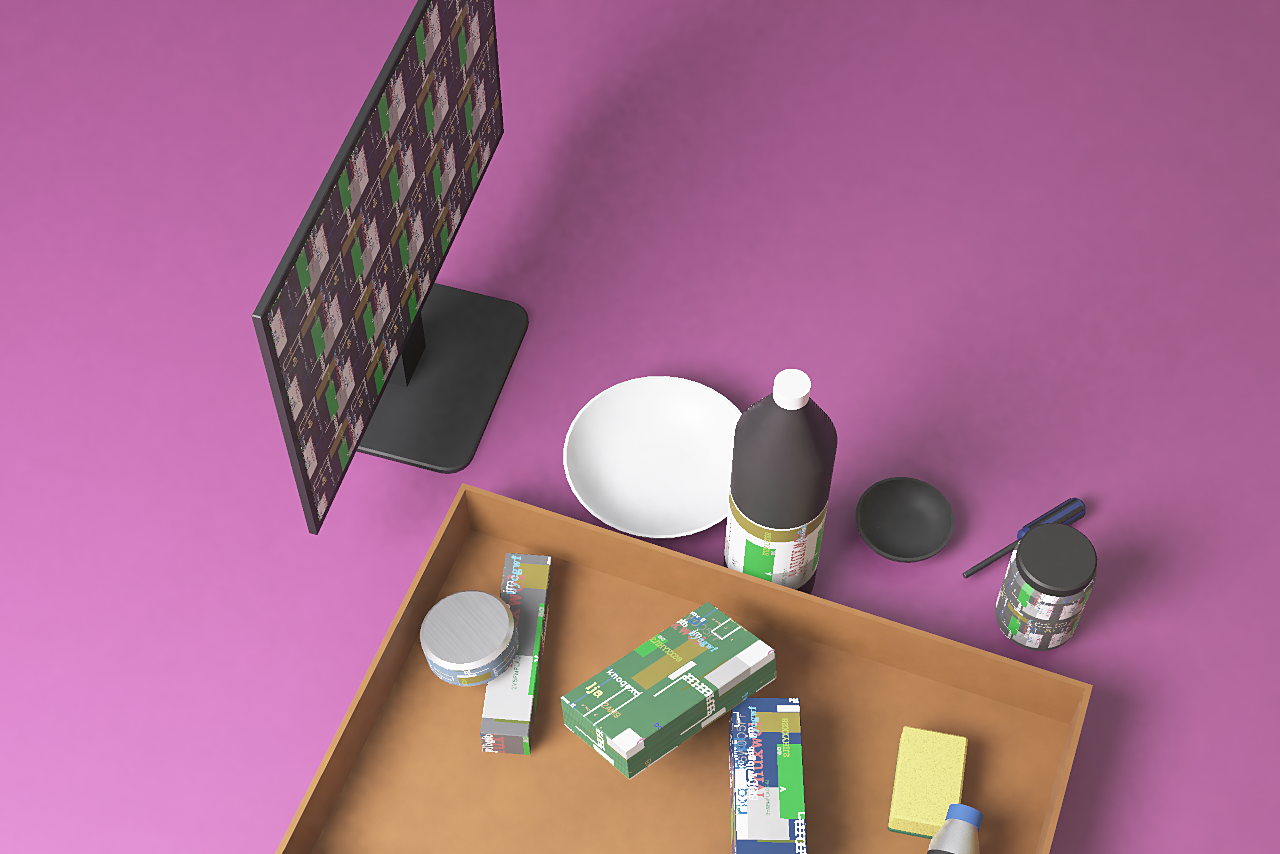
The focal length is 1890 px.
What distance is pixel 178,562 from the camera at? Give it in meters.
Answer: 1.8 metres.
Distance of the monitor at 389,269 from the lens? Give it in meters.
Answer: 1.7 metres.
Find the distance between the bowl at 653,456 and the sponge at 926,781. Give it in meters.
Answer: 0.4 metres.
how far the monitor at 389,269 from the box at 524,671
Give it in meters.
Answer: 0.4 metres.
